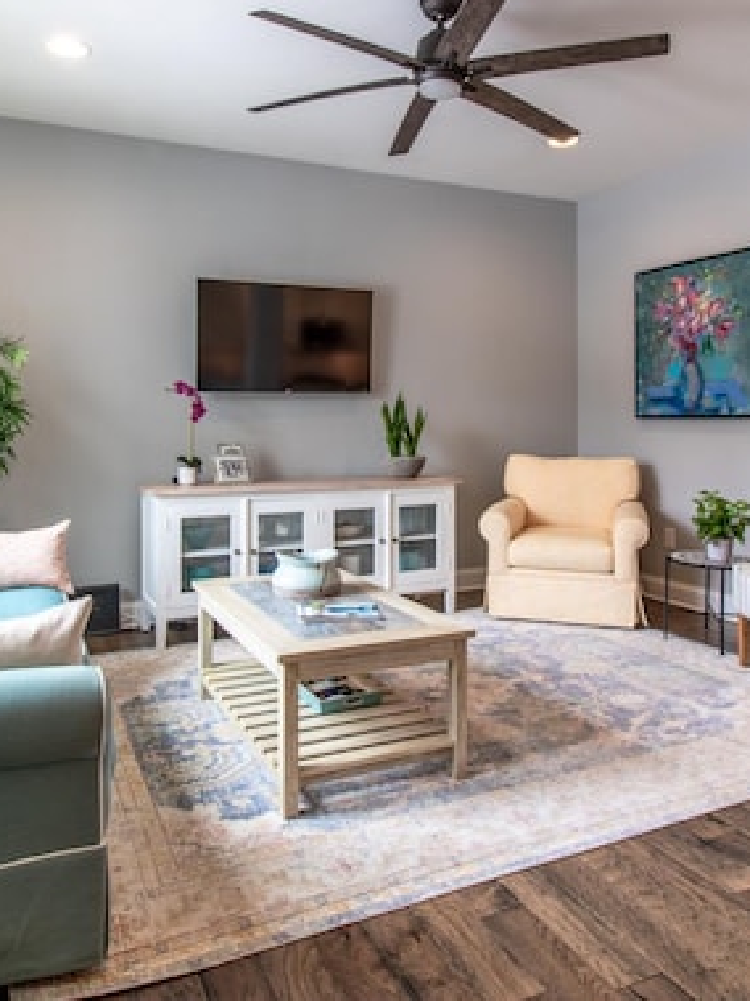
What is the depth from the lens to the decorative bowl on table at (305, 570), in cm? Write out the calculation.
Edges: (271, 573), (340, 573)
True size across the view ≈ 25.5 cm
Apparent size = 340 − 271 = 69 px
Focal length ≈ 780 px
Depth = focal length × true size ÷ apparent size = 780 × 25.5 ÷ 69 = 288.3 cm
